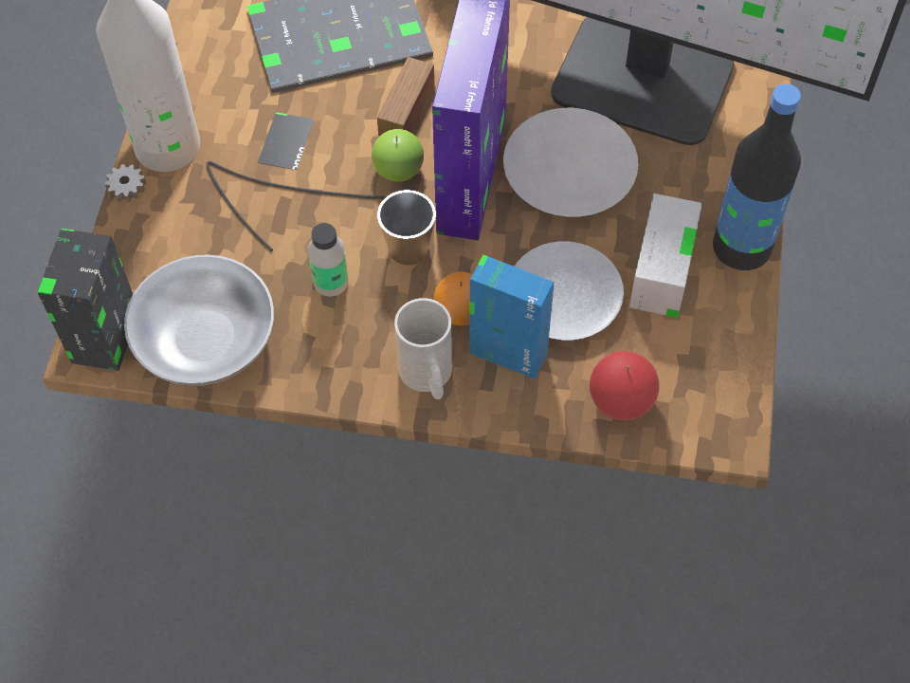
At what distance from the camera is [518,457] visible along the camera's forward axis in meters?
2.699

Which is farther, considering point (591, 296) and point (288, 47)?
point (288, 47)

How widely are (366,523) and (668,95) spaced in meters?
1.022

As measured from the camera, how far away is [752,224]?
1779mm

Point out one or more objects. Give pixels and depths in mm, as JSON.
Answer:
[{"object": "bottle", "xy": [327, 261], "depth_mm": 1785}, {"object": "card", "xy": [285, 140], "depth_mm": 1972}]

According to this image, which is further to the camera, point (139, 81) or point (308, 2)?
point (308, 2)

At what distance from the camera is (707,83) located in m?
2.004

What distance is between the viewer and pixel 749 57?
74.67 inches

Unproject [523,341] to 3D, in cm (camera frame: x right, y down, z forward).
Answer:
(8.0, -0.1, 172.5)

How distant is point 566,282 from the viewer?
185.6cm

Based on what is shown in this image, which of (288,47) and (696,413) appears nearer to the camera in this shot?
(696,413)

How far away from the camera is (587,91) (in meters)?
1.999

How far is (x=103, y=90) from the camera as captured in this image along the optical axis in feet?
10.266

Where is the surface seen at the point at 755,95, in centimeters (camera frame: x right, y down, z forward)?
(40.9, -33.4, 200.6)

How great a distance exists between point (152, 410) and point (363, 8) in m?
1.002

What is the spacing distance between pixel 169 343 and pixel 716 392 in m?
0.670

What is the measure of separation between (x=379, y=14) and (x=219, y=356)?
57.3cm

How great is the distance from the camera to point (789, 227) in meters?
2.945
